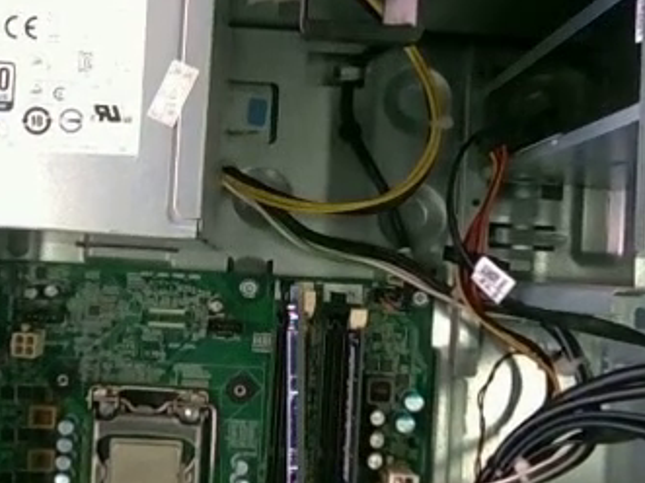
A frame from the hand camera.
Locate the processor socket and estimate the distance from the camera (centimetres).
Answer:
column 149, row 480, 31.2 cm
